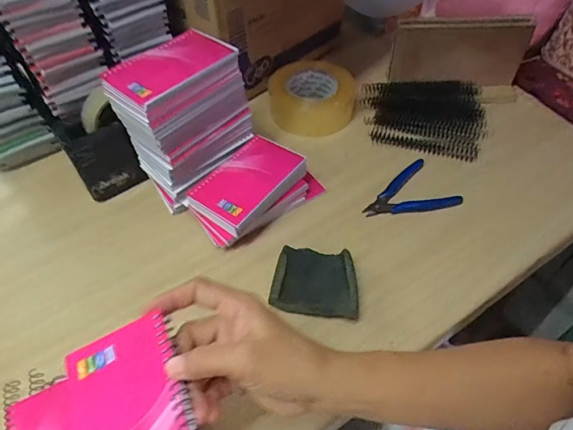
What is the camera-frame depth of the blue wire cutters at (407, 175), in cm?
54.0
